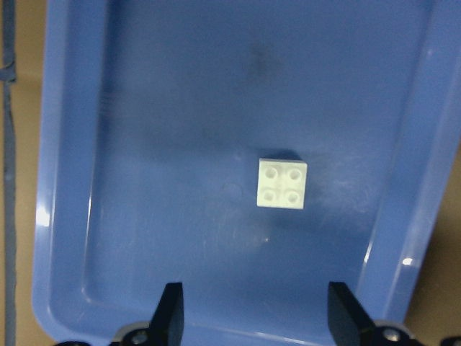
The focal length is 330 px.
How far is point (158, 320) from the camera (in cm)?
12.0
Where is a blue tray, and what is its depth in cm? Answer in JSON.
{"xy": [168, 96], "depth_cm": 25.1}
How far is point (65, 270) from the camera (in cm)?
26.0
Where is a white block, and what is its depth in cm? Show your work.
Location: (282, 176)
Edge pixels: (280, 207), (283, 160)
Span in the image = √((283 - 280)² + (207 - 160)²) = 47 px
True span ≈ 3.4 cm
Distance from the camera = focal length · true span / span in the image = 330 · 3.4 / 47 = 23.9 cm
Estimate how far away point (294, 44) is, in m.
0.239
